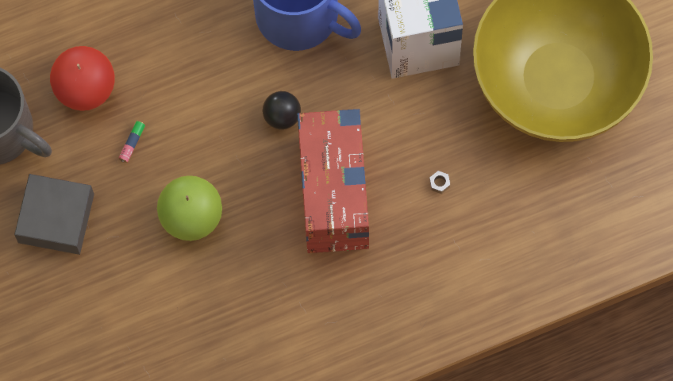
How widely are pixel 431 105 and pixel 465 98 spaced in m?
0.036

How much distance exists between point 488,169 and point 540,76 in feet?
0.375

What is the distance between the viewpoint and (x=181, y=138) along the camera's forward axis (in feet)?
9.173

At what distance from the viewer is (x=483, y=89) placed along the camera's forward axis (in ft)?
8.966

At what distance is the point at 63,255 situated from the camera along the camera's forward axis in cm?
276.0

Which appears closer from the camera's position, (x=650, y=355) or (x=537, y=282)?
(x=537, y=282)

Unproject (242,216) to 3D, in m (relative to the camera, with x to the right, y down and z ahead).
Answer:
(-0.097, 0.026, 2.770)

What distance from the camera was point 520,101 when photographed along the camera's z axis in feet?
9.170

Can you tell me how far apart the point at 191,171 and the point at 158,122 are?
6.4 cm

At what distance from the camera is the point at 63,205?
8.996ft

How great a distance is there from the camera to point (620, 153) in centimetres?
278.5

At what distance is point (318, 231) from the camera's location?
105.64 inches

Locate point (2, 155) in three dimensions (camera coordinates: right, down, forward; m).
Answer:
(-0.342, -0.036, 2.765)

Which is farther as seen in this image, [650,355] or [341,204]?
[650,355]

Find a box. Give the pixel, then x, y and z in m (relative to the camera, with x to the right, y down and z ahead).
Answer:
[421, 35], at (0.085, -0.155, 2.704)

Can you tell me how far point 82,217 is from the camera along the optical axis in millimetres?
2738

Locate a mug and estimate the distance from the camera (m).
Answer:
(17, 122), 2.720 m

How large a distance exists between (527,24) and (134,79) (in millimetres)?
413
